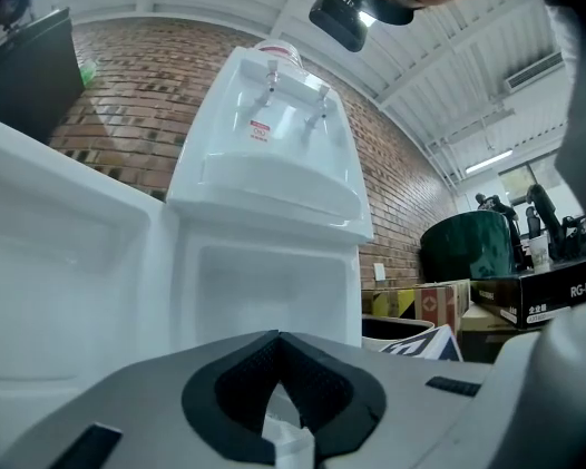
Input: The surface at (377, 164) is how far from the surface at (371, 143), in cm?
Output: 27
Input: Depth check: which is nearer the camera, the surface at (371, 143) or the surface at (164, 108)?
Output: surface at (164, 108)
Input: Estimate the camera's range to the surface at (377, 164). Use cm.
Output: 125
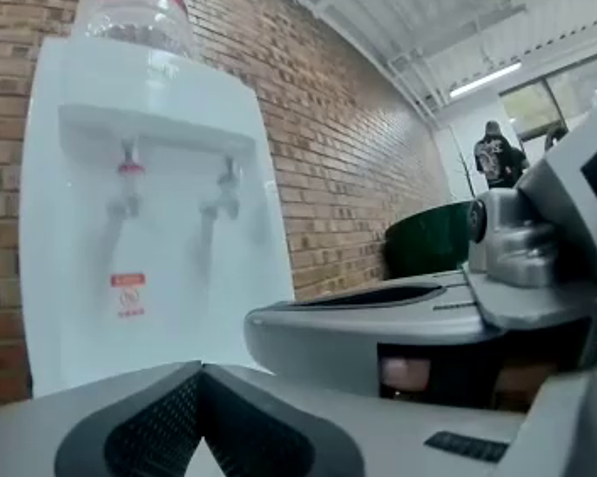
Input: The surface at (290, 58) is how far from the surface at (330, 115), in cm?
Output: 37
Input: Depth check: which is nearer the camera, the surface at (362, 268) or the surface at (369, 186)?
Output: surface at (362, 268)
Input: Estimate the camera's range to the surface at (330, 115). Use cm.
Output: 136
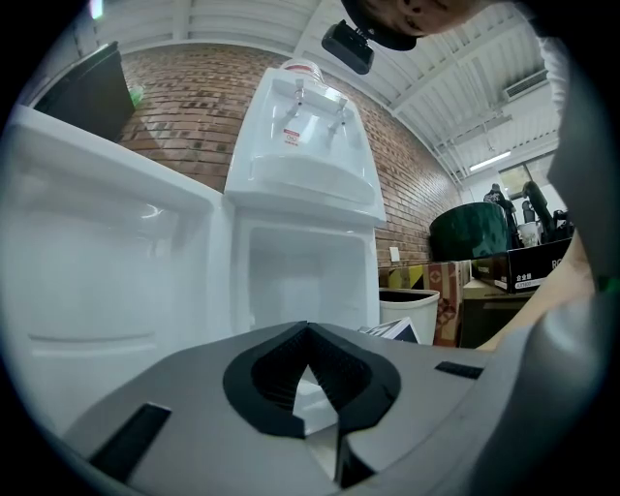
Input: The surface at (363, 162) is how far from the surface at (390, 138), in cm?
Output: 171
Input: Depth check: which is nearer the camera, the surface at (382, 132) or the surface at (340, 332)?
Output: surface at (340, 332)
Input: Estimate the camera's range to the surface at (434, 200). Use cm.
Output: 154
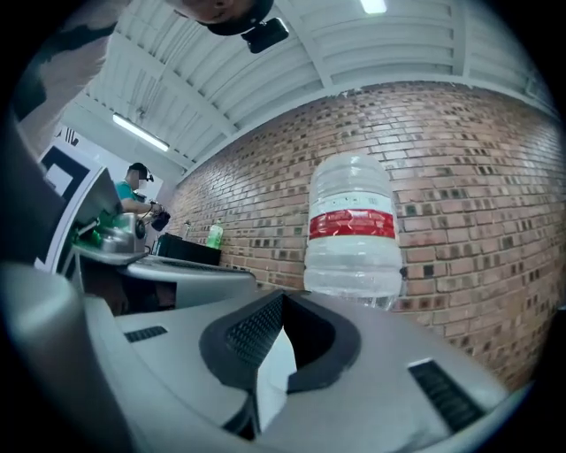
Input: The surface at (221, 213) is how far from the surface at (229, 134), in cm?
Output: 141
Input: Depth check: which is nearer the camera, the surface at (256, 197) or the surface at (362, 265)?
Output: surface at (362, 265)
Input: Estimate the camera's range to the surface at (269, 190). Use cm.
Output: 85
